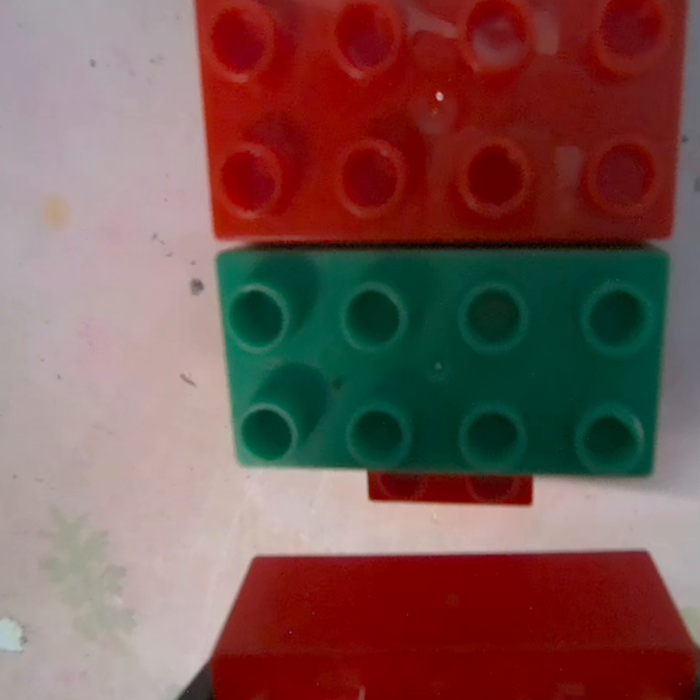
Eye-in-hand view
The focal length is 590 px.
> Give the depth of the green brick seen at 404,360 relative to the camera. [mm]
81 millimetres.
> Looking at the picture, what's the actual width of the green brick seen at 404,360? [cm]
3.0 centimetres.
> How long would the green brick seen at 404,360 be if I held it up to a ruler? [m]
0.060 metres.
